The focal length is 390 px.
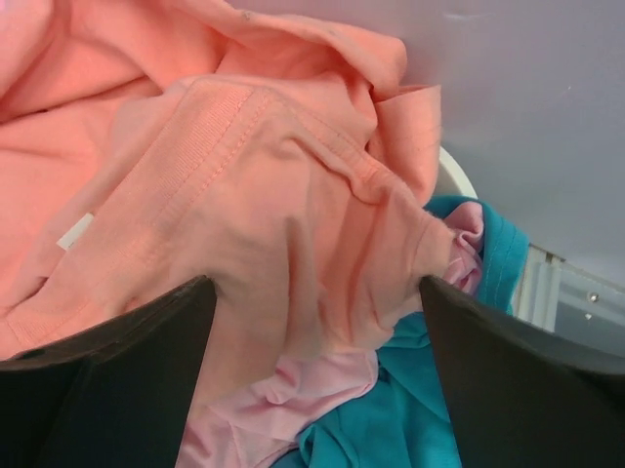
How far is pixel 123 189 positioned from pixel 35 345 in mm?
96

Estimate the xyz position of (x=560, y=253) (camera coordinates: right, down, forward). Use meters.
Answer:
(0.225, 0.012, 0.357)

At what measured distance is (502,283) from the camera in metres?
0.197

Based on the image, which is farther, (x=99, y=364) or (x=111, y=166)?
(x=111, y=166)

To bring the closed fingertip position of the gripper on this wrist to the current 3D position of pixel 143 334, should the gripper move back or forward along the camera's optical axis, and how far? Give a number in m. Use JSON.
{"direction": "back", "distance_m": 0.059}

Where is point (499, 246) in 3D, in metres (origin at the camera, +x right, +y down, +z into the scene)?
(0.095, 0.003, 0.202)

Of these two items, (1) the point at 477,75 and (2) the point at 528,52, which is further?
(1) the point at 477,75

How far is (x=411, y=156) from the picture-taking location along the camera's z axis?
18.7 centimetres

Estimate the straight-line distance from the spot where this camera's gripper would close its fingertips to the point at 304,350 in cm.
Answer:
4.0

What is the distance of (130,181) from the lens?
14.7 centimetres

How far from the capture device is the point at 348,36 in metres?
0.175

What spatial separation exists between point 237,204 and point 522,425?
11.0 cm

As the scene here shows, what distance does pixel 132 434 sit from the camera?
8.6 cm

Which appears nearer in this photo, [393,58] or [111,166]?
[111,166]

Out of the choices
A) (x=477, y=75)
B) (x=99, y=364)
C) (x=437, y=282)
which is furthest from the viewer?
(x=477, y=75)

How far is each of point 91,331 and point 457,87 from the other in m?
0.201

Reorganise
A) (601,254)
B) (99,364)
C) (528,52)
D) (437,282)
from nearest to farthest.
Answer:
(99,364) → (437,282) → (528,52) → (601,254)

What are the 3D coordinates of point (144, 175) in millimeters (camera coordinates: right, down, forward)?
(-67, -24, 145)

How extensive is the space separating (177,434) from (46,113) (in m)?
0.167

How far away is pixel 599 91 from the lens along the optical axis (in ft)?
0.599

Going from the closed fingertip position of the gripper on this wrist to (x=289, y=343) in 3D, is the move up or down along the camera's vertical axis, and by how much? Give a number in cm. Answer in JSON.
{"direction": "down", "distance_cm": 2.8}

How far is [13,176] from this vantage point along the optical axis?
0.177 metres

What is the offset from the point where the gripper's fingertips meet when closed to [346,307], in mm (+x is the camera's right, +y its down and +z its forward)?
(13, 13, 24)

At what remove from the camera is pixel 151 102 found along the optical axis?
0.495 feet

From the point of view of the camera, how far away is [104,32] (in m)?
0.180

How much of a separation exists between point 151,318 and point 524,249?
184 mm

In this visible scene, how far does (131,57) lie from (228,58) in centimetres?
4.6
